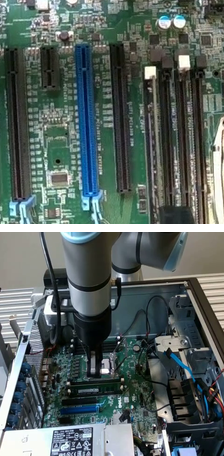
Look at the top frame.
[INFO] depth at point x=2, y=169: 21.2 cm
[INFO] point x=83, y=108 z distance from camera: 20.1 cm
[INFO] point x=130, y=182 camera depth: 20.6 cm
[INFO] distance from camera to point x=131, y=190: 21.2 cm
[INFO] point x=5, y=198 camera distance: 21.3 cm
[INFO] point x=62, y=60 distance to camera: 21.0 cm
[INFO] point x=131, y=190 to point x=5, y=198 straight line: 7.6 cm
